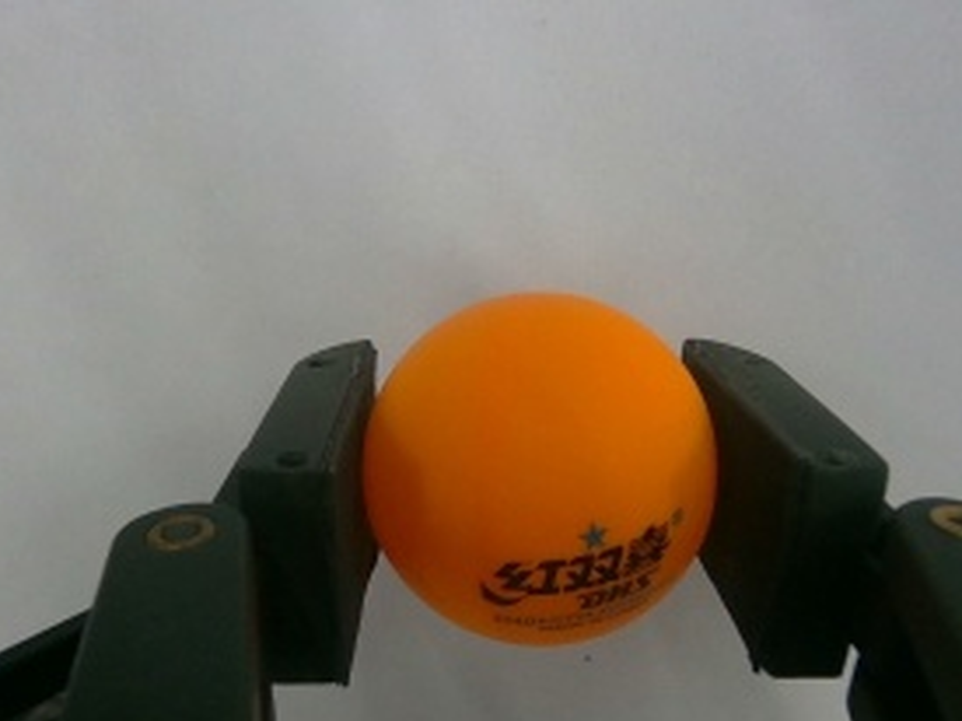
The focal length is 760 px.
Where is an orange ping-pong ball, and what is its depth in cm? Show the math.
Pixel: (540, 463)
Edges: (540, 295), (540, 642)
Size in the image = 642 - 295 = 347 px
True size ~ 4.0 cm
Depth = focal length * true size / size in the image = 760 * 4.0 / 347 = 8.8 cm
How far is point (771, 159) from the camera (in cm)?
11.9
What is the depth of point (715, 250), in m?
0.12
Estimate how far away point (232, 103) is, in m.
0.12
